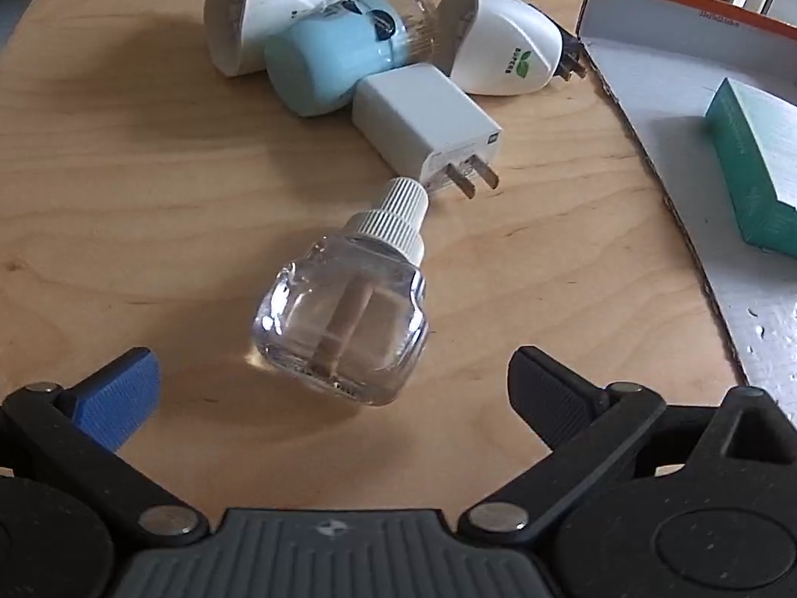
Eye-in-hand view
Q1. If the robot turns its camera a little to the right, does the green bandage carton @ x=781, y=171 move toward the middle of the view?
A1. Yes

Q2. Which of the white cap @ x=389, y=223 or the white charger sits with a smaller gap to the image's upper border?
A2. The white charger

